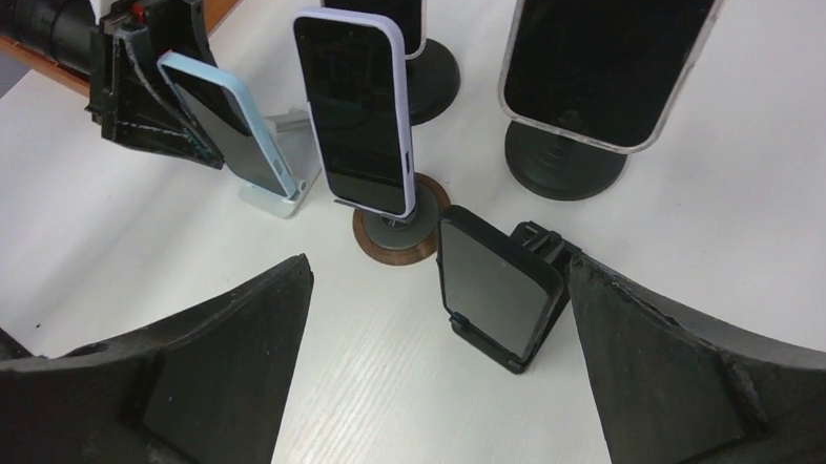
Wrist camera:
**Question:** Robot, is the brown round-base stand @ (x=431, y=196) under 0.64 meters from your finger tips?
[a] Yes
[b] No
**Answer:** a

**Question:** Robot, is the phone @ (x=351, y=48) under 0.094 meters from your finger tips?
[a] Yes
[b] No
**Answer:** b

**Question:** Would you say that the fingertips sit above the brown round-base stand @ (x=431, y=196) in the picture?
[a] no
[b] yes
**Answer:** a

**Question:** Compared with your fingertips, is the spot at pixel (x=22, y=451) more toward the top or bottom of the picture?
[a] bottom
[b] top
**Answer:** a

